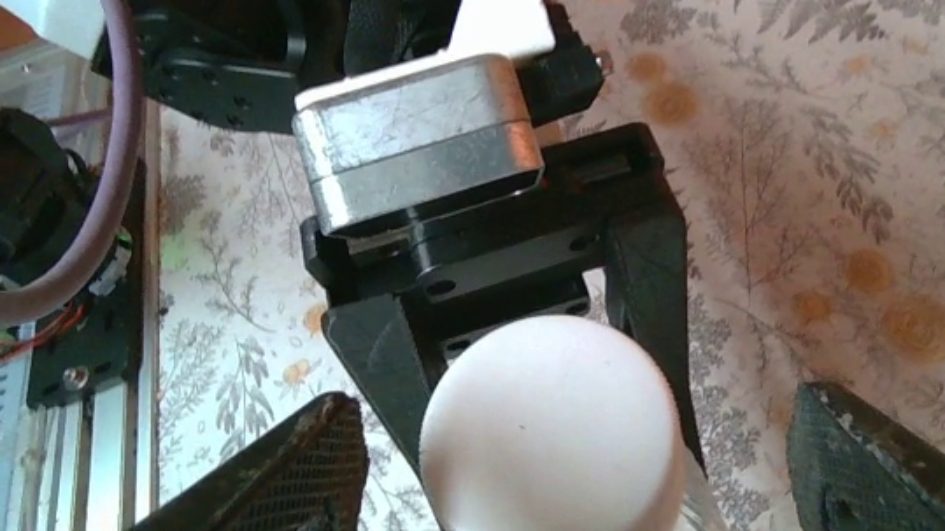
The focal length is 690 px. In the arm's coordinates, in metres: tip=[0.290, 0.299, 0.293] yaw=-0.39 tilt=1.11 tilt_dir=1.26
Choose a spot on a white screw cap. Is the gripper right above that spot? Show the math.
White screw cap: at (549, 440)
Spot straight below the gripper: (581, 426)
Offset right in the image ≈ -0.005 m
Offset up in the image ≈ -0.002 m
Image right, in the arm's axes = (cos(yaw), sin(yaw)) = (cos(-0.39), sin(-0.39)) = (0.925, -0.380)
Image up, in the arm's axes = (-sin(yaw), cos(yaw)) = (0.380, 0.925)
Move = offset right * image right + offset up * image up = -0.005 * (0.925, -0.380) + (-0.002) * (0.380, 0.925) = (-0.005, 0.000) m
Target = tip + move = (0.290, 0.299) + (-0.005, 0.000) = (0.285, 0.299) m
Length of the move = sqrt((-0.005)^2 + 0.000^2) = 0.005 m
Lined up (within 0.02 m)? 0.005 < 0.02, so yes
